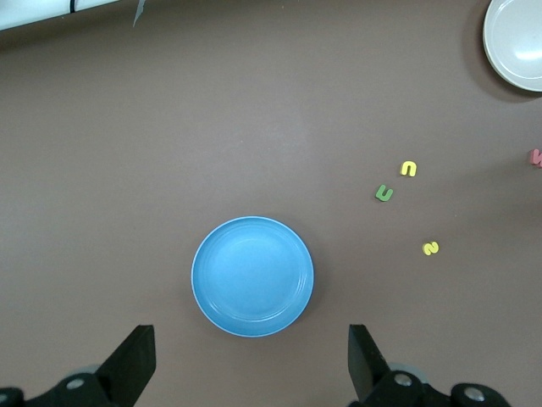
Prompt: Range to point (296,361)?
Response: Approx. 0.561 meters.

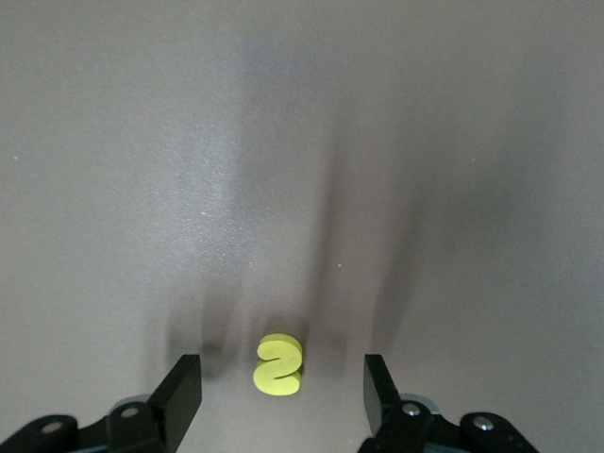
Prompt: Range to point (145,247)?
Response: Approx. 0.154 meters.

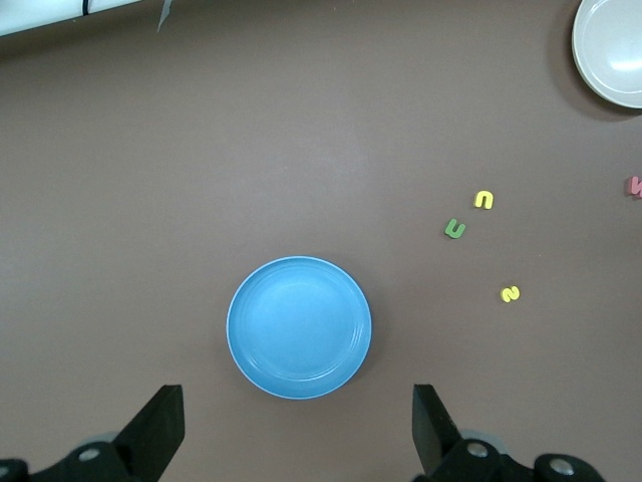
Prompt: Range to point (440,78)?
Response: Approx. 0.546 meters.

